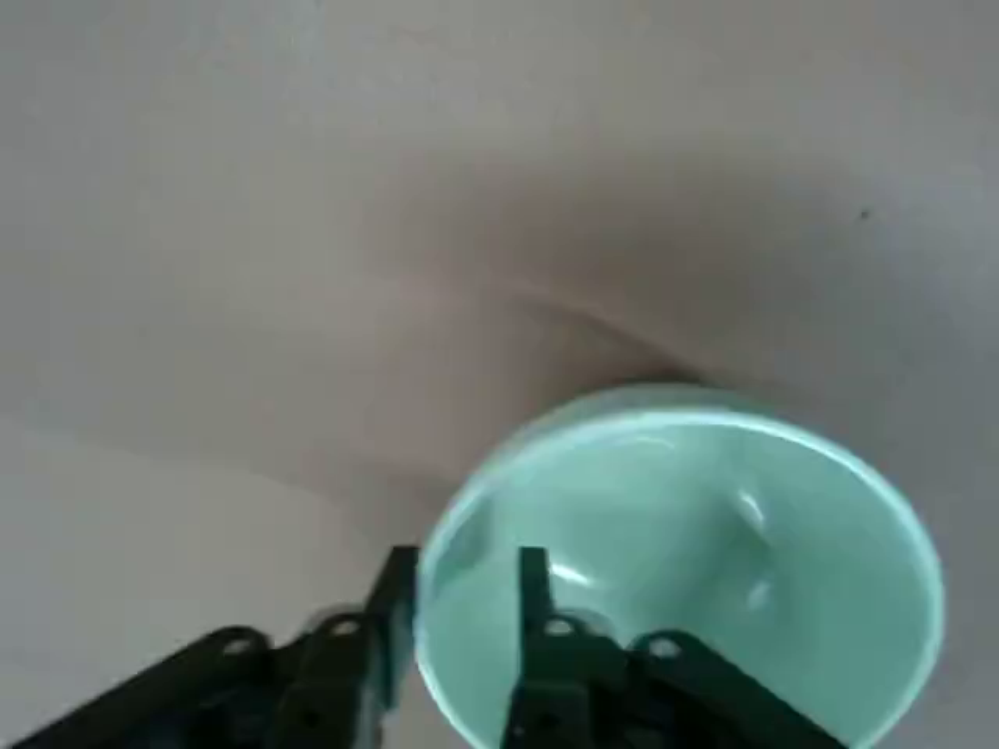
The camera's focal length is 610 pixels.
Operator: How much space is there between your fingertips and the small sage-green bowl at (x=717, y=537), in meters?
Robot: 0.076
